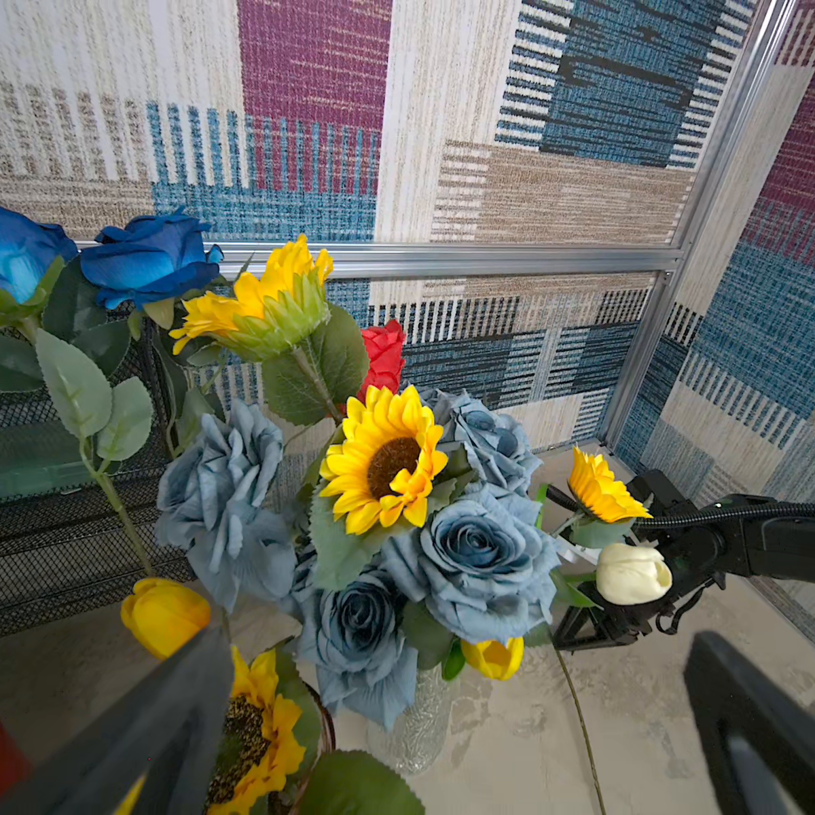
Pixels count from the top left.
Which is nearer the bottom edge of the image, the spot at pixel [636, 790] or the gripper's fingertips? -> the spot at pixel [636, 790]
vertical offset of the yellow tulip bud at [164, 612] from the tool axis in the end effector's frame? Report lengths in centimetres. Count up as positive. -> -11.9
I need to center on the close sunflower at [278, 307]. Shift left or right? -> left
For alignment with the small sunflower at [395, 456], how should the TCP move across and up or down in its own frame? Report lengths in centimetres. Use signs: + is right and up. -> [-4.2, -5.1]
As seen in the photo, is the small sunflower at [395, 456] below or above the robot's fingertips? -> above
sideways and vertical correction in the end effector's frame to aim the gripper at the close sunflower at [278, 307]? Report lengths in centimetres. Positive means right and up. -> [-9.6, 2.3]
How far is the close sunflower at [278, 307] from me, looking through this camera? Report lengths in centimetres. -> 22.6
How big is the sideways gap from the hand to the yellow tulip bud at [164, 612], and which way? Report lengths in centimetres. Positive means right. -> -16.4
